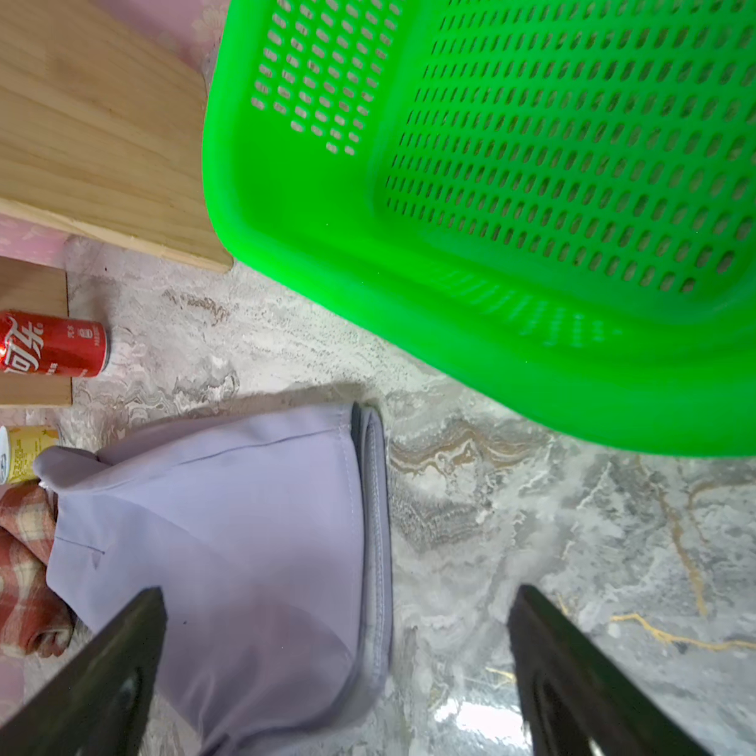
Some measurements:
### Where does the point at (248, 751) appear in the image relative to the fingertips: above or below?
below

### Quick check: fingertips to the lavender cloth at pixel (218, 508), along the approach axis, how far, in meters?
0.199 meters

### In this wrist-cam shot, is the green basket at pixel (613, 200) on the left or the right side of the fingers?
right

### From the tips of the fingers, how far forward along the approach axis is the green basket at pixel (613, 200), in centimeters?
12.2 centimeters

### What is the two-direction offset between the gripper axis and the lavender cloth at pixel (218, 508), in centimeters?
left: 9.2 centimeters; down: 15.9 centimeters

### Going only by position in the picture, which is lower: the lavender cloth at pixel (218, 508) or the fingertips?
the fingertips

